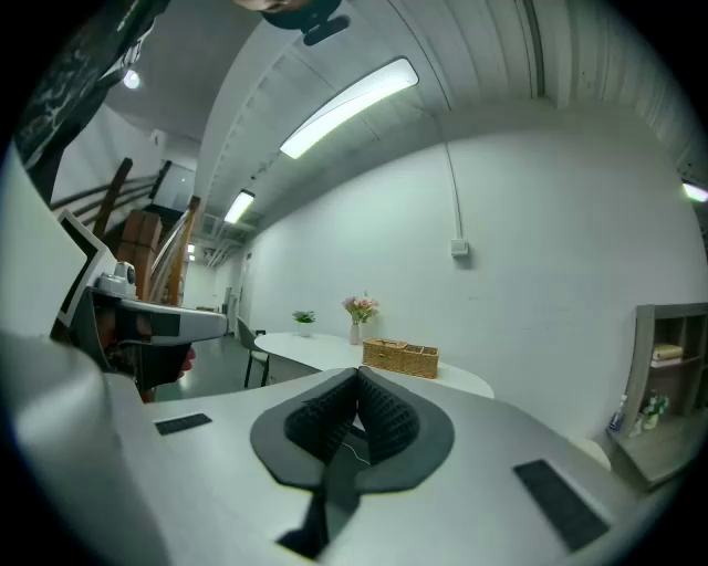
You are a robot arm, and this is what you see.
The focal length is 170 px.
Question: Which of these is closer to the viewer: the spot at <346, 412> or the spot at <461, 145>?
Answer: The spot at <346, 412>.

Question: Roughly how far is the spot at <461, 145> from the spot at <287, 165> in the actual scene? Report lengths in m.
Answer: 2.11 metres.

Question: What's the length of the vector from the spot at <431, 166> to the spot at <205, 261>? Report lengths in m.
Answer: 5.99 metres.

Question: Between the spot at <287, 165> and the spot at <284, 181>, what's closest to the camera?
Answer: The spot at <287, 165>.

